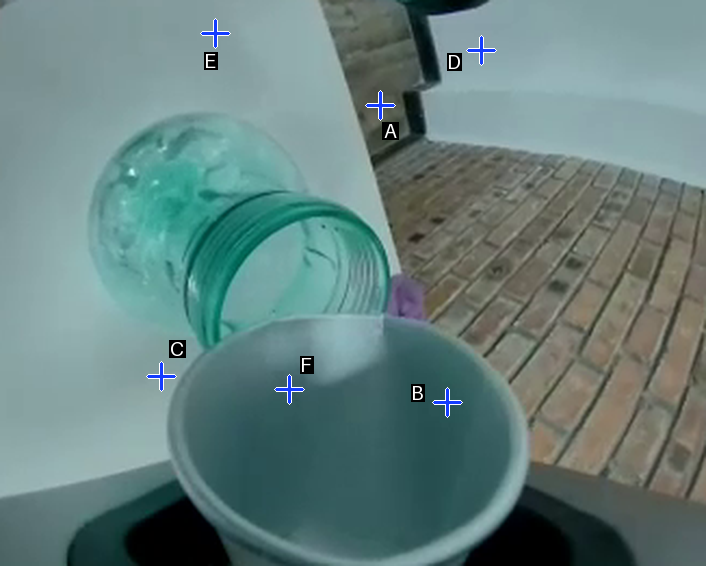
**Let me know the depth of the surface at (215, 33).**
9.2 inches

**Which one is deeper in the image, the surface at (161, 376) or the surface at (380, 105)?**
The surface at (380, 105)

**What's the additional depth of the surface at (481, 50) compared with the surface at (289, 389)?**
37.3 inches

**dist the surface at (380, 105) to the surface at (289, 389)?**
55.9 inches

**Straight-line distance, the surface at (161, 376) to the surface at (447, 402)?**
13.1 inches

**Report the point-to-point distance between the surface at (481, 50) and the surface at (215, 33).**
46.5 inches

